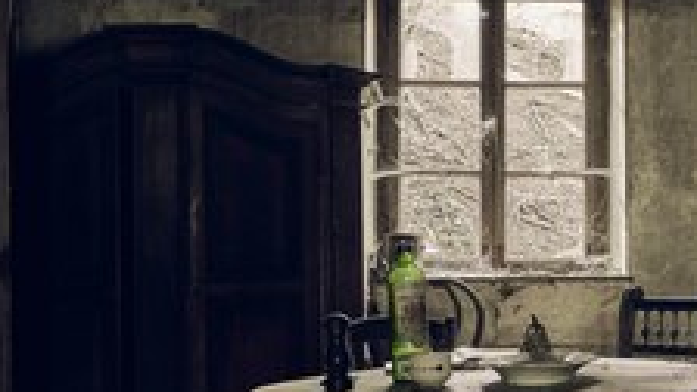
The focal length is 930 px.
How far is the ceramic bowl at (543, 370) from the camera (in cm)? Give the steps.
Opposite edges: (492, 368), (589, 364)
True span ≈ 21.4 cm
Span in pixels = √((589 - 492)² + (368 - 364)²) = 97 px
Distance from the camera = focal length · true span / span in pixels = 930 · 21.4 / 97 = 205.2 cm
